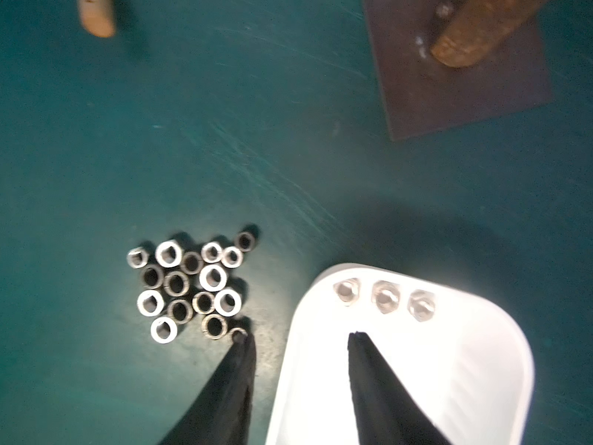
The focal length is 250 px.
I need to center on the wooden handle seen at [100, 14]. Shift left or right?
left
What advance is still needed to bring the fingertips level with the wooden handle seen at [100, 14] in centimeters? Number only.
19.6
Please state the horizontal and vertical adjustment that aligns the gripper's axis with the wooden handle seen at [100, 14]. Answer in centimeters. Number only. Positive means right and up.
(-16.8, 13.7)
